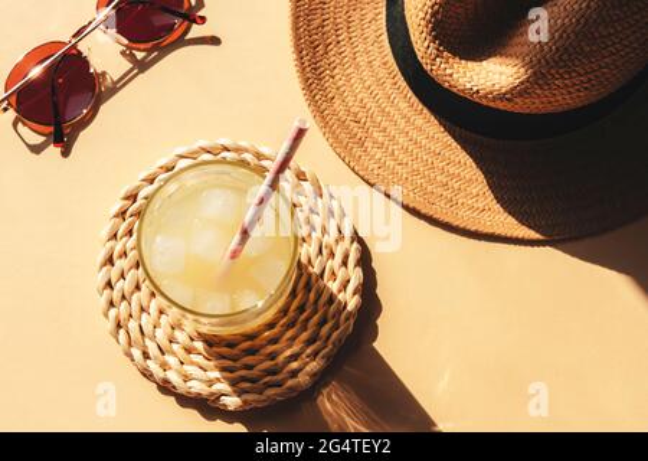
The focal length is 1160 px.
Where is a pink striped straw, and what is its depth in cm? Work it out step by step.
Pixel: (265, 195)
Edge pixels: (221, 275), (304, 120)
Size in pixels = sqrt((304 - 221)^2 + (275 - 120)^2) = 176 px
Real size ≈ 8.1 cm
Distance from the camera = focal length * real size / size in pixels = 1160 * 8.1 / 176 = 53.4 cm
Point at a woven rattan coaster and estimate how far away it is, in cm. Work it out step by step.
Pixel: (254, 350)
Edge pixels: (104, 307), (360, 290)
Size in pixels = sqrt((360 - 104)^2 + (307 - 290)^2) = 257 px
Real size ≈ 13.6 cm
Distance from the camera = focal length * real size / size in pixels = 1160 * 13.6 / 257 = 61.4 cm
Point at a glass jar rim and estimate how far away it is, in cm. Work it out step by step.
Pixel: (248, 309)
Edge pixels: (159, 185), (280, 297)
Size in pixels = sqrt((280 - 159)^2 + (297 - 185)^2) = 165 px
Real size ≈ 8.2 cm
Distance from the camera = focal length * real size / size in pixels = 1160 * 8.2 / 165 = 57.6 cm
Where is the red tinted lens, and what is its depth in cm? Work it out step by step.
Pixel: (54, 84)
Edge pixels: (12, 104), (91, 71)
Size in pixels = sqrt((91 - 12)^2 + (104 - 71)^2) = 86 px
Real size ≈ 5.1 cm
Distance from the camera = focal length * real size / size in pixels = 1160 * 5.1 / 86 = 68.8 cm
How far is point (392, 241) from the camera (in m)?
0.660
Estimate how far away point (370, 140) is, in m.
0.650
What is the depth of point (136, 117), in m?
0.685
